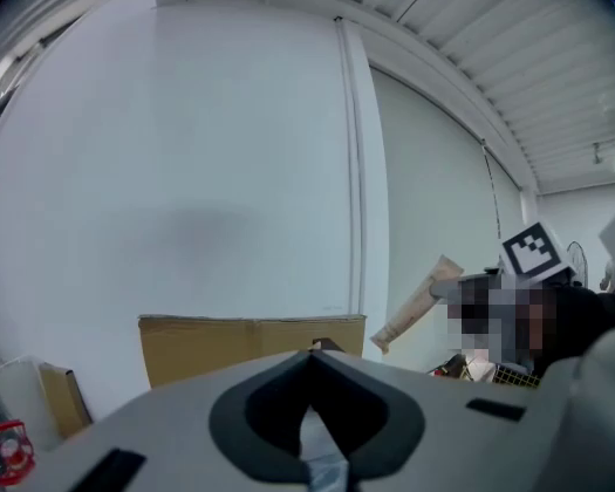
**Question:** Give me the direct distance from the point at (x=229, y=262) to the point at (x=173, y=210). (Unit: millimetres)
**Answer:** 197

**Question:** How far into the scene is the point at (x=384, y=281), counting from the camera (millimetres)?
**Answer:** 505

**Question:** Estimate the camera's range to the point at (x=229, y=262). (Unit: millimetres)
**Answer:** 412

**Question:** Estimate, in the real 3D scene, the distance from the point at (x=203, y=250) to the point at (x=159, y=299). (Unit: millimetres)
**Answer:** 169

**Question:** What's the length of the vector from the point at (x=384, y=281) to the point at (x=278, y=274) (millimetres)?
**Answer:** 320

